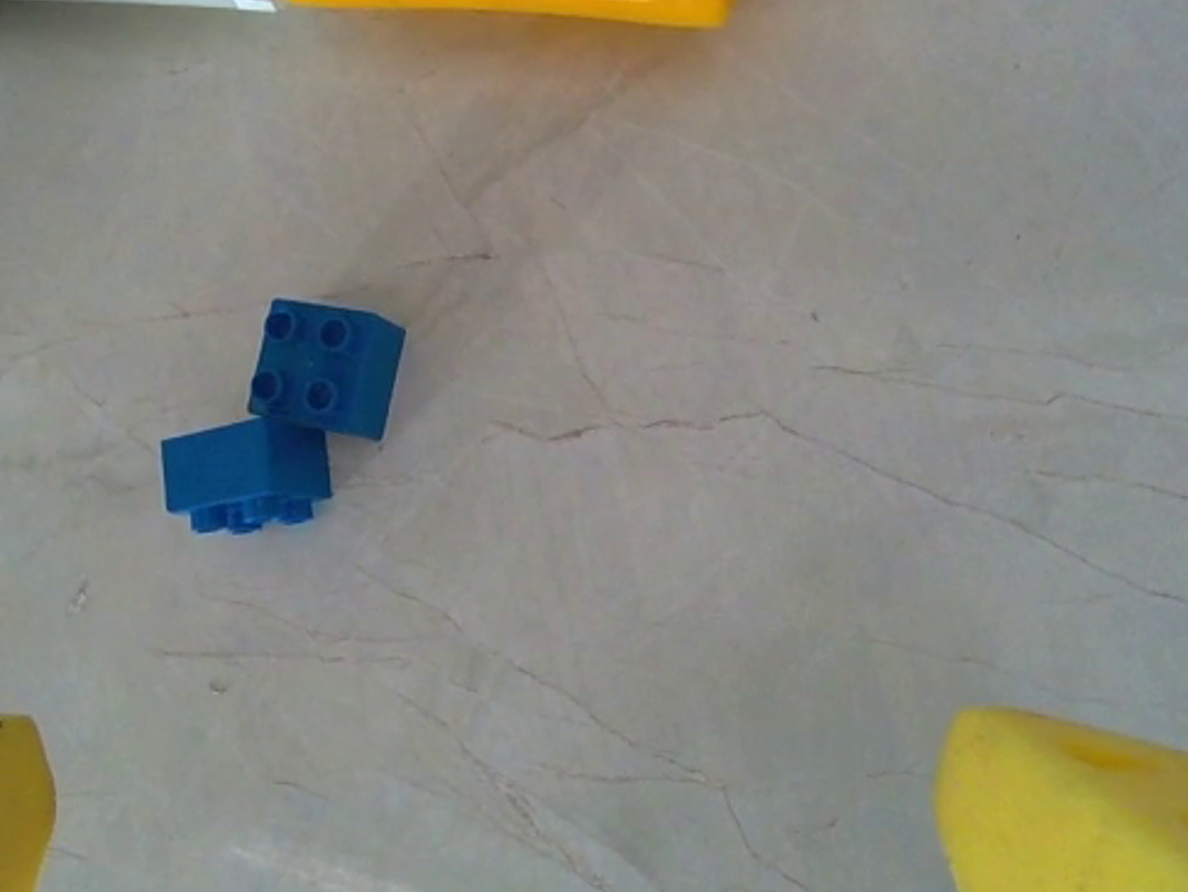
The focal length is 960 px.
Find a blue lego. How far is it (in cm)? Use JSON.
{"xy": [238, 477], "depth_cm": 23.7}
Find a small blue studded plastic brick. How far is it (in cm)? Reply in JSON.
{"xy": [326, 372], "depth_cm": 24.6}
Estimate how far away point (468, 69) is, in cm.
26.7
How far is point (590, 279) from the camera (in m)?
0.246
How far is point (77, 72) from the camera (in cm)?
31.9
